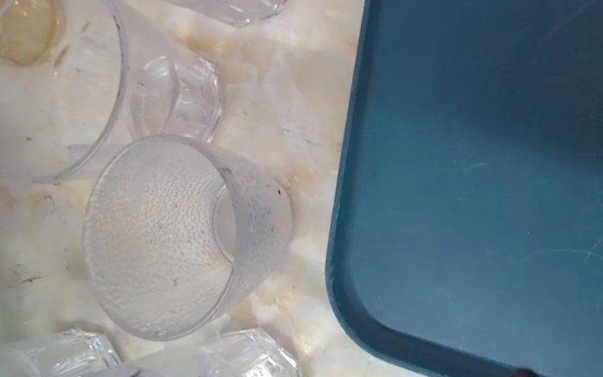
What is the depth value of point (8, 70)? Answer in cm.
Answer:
The range from the camera to point (8, 70) is 22.3 cm.
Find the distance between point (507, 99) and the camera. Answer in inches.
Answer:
The depth of point (507, 99) is 8.5 in.
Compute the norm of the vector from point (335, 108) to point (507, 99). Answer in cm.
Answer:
A string stretched from point (335, 108) to point (507, 99) would measure 8.4 cm.
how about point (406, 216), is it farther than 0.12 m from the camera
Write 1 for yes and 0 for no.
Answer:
1
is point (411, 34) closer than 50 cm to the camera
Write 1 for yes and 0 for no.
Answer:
1
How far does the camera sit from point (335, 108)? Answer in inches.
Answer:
From where the picture was taken, point (335, 108) is about 9.8 in away.
